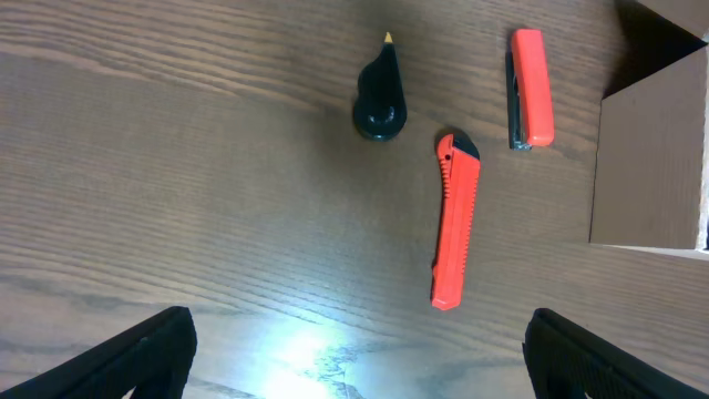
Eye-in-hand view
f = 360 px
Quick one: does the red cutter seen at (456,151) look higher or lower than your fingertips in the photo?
higher
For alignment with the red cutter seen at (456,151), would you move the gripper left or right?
right
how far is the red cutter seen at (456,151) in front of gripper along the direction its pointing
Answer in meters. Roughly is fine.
0.22
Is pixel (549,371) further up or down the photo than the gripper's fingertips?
down
